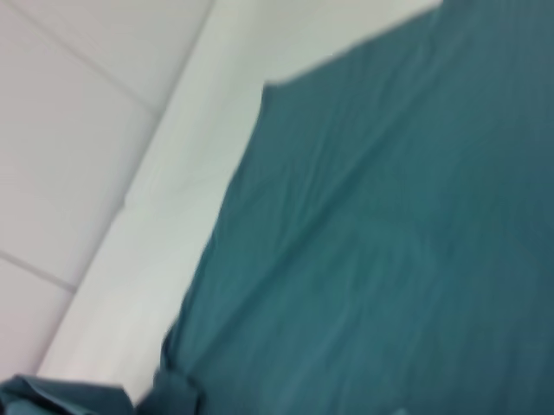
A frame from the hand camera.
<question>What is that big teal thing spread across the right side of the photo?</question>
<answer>It is a piece of teal cloth, possibly a garment.</answer>
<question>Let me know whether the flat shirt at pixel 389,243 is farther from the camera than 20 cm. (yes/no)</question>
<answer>yes</answer>
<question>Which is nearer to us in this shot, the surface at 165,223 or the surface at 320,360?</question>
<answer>the surface at 320,360</answer>
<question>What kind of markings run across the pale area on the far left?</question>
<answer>Thin grey lines divide it into large panels, like tiles.</answer>
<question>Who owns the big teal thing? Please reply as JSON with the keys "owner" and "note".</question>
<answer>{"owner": null, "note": "The photo can't show who owns it."}</answer>
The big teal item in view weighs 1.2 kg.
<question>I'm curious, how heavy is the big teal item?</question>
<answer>1.2 kg</answer>
